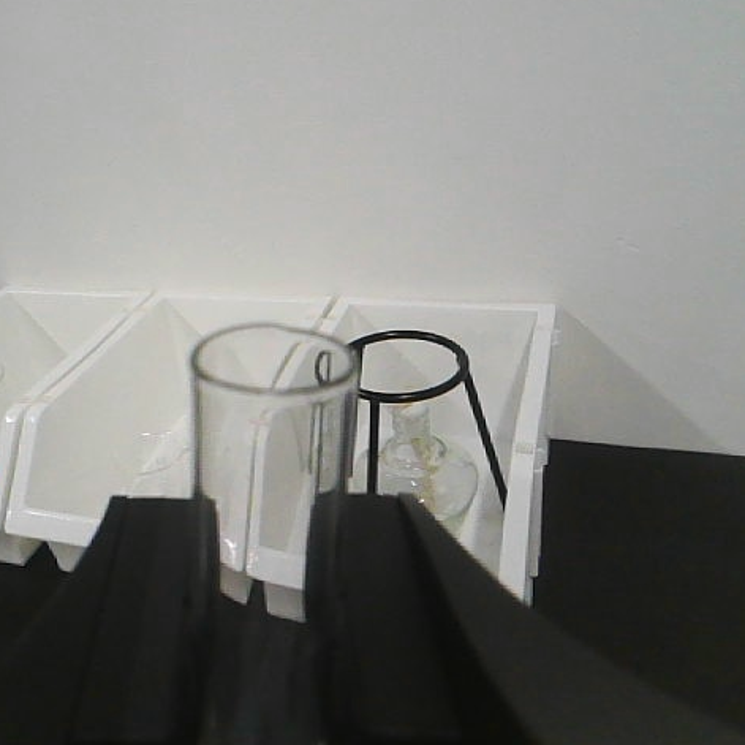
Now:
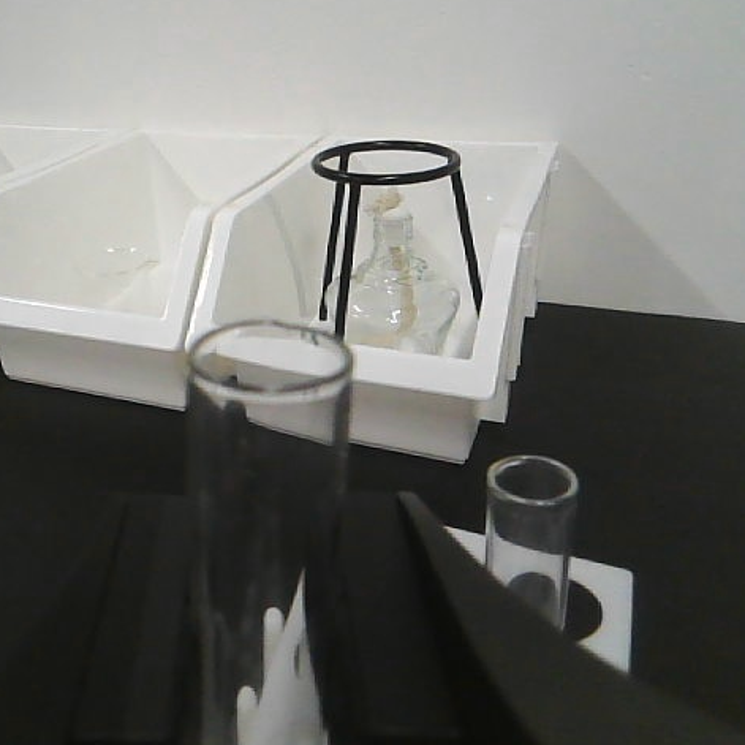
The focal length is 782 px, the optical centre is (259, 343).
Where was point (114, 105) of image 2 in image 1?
[132, 272]
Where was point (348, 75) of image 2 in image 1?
[352, 247]
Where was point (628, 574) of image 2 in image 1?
out of view
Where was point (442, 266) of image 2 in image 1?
[458, 440]
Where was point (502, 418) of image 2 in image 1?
[529, 599]
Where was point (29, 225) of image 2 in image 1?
[71, 427]
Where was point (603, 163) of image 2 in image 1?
[598, 321]
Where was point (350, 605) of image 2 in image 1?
on the gripper
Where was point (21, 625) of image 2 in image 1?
out of view
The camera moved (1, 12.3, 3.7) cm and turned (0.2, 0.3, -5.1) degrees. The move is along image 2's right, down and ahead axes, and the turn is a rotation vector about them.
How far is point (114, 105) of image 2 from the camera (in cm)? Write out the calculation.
Match in image 1: (132, 272)
Lens distortion: small
With the camera's turn undone = (132, 272) rotated by (-0.2, -0.3, 5.1) degrees = (135, 263)
Shift in y = 263 − 105 = 158 px
Pixels from centre = 263 − 343 = -80 px
Depth = (focal length × move down − pixels from centre × move ahead) / shift = (782 × 12.3 − (-80) × 3.7) / 158 = (9618.6 − (-296)) / 158 = 9914.6 / 158 = 62.8 cm
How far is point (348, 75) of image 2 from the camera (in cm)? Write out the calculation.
Match in image 1: (352, 247)
Lens distortion: small
With the camera's turn undone = (352, 247) rotated by (-0.2, -0.3, 5.1) degrees = (356, 258)
Shift in y = 258 − 75 = 183 px
Pixels from centre = 258 − 343 = -85 px
Depth = (focal length × move down − pixels from centre × move ahead) / shift = (782 × 12.3 − (-85) × 3.7) / 183 = (9618.6 − (-314.5)) / 183 = 9933.1 / 183 = 54.3 cm
